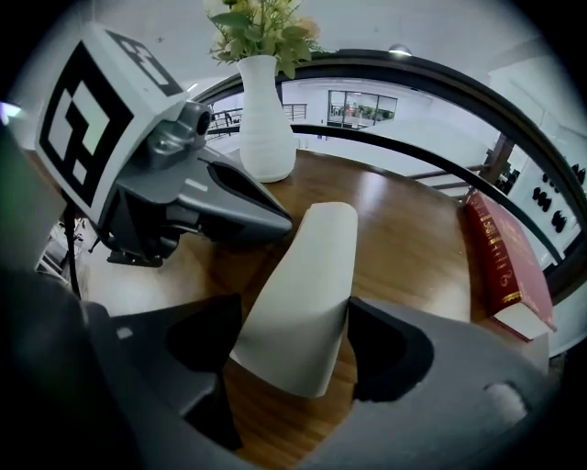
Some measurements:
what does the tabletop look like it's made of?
The tabletop looks like brown wood with a glossy finish.

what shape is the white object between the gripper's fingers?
It's a tapered cylinder, like a cup.

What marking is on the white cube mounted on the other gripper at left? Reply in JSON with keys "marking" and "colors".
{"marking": "square fiducial tag pattern", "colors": ["black", "white"]}

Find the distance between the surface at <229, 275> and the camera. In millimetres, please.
128

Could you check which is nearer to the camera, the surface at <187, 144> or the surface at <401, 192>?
surface at <187, 144>

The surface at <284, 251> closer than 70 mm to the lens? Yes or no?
no

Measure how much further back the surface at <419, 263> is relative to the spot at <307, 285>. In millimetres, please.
38

